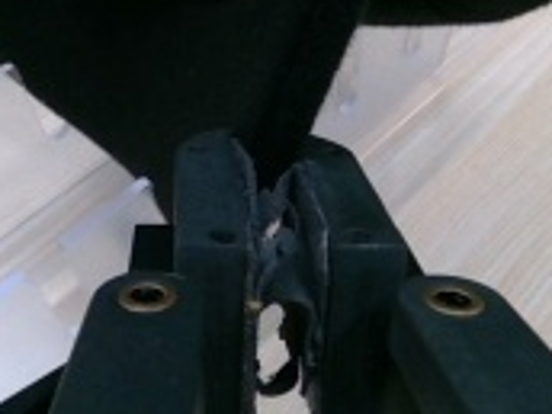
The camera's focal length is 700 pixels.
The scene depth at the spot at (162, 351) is 0.065 metres.
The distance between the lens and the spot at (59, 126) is 0.231 metres.
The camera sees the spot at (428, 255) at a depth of 0.248 metres.
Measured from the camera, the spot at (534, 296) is 0.240 metres away.
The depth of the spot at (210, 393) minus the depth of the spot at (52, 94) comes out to -0.116 metres.
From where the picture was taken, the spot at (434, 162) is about 0.273 metres away.
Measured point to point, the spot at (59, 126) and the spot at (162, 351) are 0.182 metres apart.
